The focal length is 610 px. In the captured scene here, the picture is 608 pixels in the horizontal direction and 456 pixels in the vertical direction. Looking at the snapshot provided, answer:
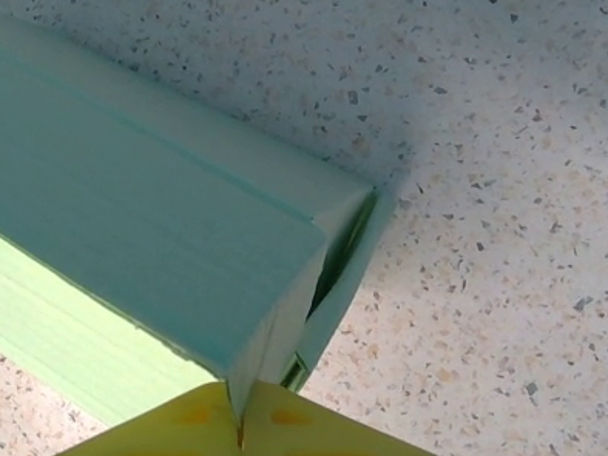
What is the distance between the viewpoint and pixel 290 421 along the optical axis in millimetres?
80

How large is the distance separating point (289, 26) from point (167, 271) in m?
0.147

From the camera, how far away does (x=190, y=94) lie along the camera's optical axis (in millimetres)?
219

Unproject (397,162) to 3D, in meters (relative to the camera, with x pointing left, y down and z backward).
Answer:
(-0.031, -0.022, -0.208)

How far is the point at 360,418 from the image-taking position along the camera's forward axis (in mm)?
220

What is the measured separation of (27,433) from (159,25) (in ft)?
0.585

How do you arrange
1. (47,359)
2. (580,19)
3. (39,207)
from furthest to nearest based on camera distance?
(580,19), (47,359), (39,207)

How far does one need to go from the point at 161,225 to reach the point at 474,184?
13.8cm

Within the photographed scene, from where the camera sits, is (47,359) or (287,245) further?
(47,359)

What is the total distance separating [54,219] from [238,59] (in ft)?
0.465

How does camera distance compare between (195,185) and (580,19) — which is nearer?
(195,185)

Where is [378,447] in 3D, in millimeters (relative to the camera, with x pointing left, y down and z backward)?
(-9, 26, -74)

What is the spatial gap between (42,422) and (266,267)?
0.203 metres

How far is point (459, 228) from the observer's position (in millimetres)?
206

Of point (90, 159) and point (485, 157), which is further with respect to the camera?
point (485, 157)

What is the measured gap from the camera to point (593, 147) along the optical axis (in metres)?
0.196

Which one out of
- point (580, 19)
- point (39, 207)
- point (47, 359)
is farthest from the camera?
point (580, 19)

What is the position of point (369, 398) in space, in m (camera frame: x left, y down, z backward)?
(-0.022, 0.059, -0.219)

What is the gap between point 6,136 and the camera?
0.096m

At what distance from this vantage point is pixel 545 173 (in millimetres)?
200

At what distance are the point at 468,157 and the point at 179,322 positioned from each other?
14.7 centimetres

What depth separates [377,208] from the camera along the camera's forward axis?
202 mm

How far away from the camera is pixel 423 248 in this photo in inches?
8.24
